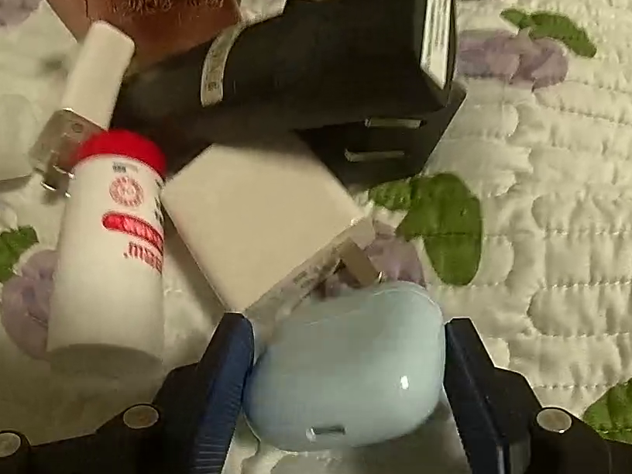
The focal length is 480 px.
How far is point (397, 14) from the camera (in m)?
0.11
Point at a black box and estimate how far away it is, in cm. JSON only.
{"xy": [341, 55], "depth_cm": 11.3}
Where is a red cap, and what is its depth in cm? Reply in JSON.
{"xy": [121, 149], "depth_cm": 14.2}
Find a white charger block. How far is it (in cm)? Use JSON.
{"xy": [263, 218], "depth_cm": 13.5}
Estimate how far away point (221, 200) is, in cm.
13.8
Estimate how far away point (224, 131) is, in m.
0.14
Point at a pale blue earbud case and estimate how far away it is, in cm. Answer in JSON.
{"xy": [348, 372], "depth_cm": 9.3}
